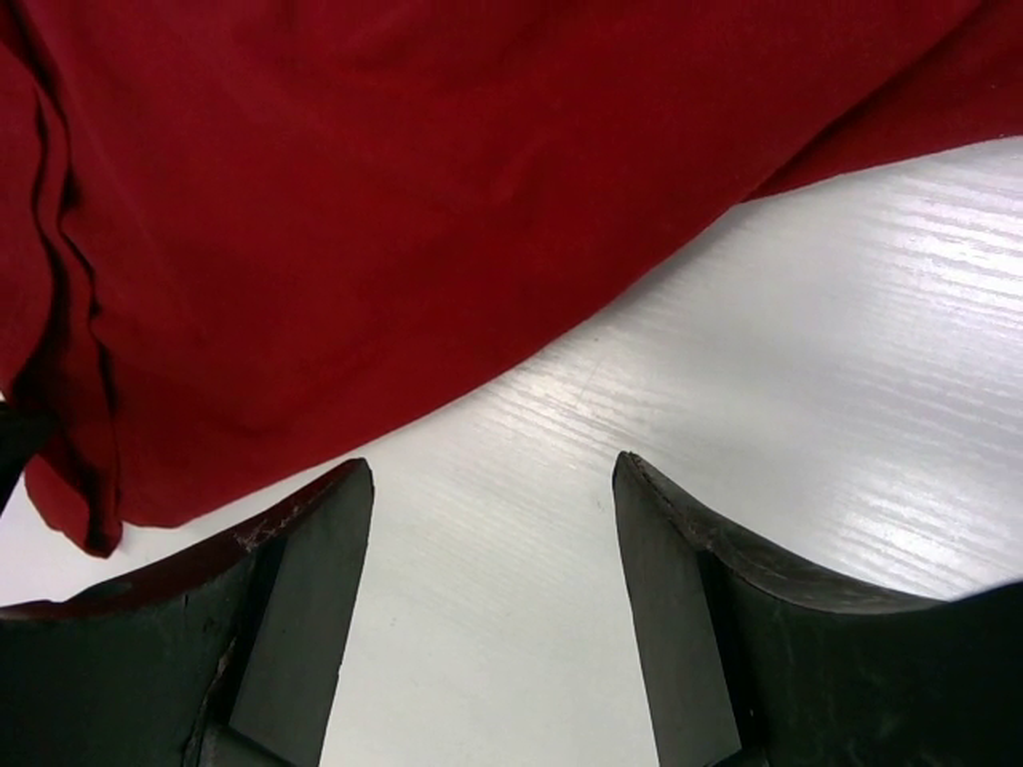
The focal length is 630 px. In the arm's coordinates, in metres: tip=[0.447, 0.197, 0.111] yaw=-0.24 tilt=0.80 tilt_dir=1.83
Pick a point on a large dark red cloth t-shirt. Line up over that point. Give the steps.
Large dark red cloth t-shirt: pixel (296, 219)
Going straight down, the gripper lands at: (605, 401)
Error right in the image ~ -0.120 m
Error up in the image ~ 0.065 m
Image right, in the arm's axes = (cos(yaw), sin(yaw)) = (cos(-0.24), sin(-0.24)) = (0.971, -0.238)
Image up, in the arm's axes = (-sin(yaw), cos(yaw)) = (0.238, 0.971)
Move = error right * image right + error up * image up = -0.120 * (0.971, -0.238) + 0.065 * (0.238, 0.971) = (-0.101, 0.092) m
New position = tip + move = (0.447, 0.197) + (-0.101, 0.092) = (0.346, 0.289) m
Length of the move = sqrt((-0.101)**2 + 0.092**2) = 0.137 m
Lined up to begin with (within 0.02 m)? 0.137 >= 0.02, so no
